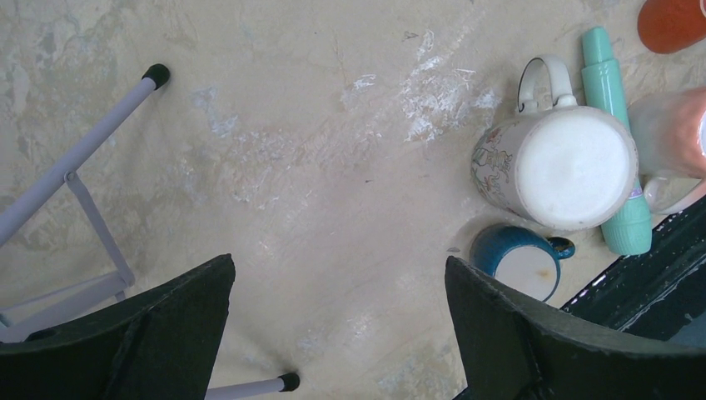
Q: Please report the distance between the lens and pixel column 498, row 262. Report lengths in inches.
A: about 14 in
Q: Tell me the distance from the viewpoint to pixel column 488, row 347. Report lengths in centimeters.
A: about 10 cm
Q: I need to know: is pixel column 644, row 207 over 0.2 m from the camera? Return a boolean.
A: true
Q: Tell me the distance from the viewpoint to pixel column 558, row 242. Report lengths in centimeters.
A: about 38 cm
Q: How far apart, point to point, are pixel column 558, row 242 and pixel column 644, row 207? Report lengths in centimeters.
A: about 9 cm
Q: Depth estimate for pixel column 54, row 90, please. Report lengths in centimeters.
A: about 38 cm
